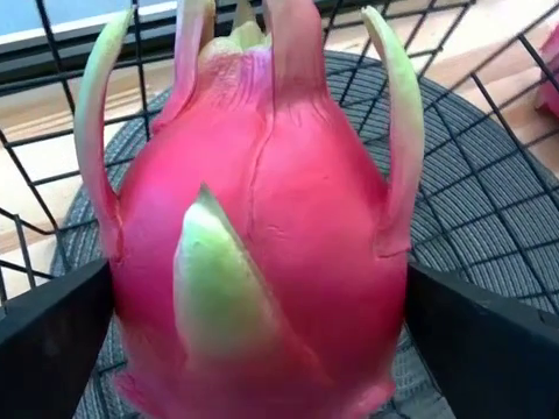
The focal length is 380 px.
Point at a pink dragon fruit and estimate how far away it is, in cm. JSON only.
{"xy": [257, 221], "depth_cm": 7.8}
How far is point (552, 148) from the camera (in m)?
0.295
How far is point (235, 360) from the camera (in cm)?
8.2
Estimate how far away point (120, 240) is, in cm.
9.0
